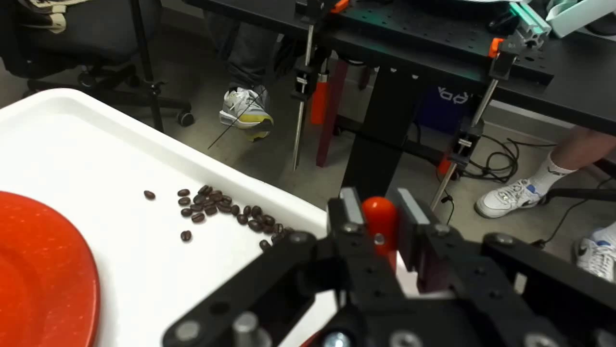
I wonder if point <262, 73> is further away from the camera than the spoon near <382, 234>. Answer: yes
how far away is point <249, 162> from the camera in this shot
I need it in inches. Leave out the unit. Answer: 58.0
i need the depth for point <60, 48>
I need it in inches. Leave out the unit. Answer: 39.8
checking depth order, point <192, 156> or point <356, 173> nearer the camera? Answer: point <192, 156>
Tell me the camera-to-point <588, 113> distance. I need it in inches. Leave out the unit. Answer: 13.9
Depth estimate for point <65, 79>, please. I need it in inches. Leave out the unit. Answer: 54.8
